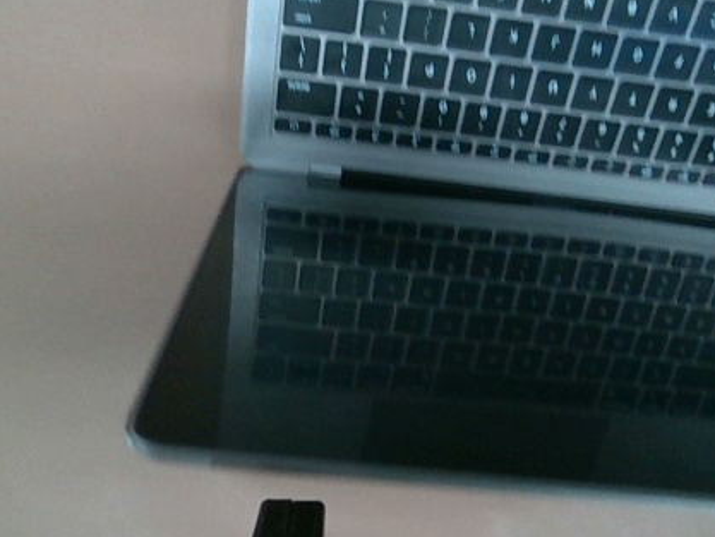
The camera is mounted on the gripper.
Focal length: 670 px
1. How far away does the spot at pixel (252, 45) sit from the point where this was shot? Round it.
0.29 m
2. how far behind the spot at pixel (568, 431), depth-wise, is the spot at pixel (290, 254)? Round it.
0.08 m
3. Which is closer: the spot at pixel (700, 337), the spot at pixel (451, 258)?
The spot at pixel (700, 337)
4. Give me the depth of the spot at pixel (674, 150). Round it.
0.32 m
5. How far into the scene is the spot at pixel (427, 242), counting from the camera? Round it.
0.27 m
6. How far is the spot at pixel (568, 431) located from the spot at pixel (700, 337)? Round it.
0.09 m
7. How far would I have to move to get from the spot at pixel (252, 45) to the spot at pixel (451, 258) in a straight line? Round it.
0.13 m
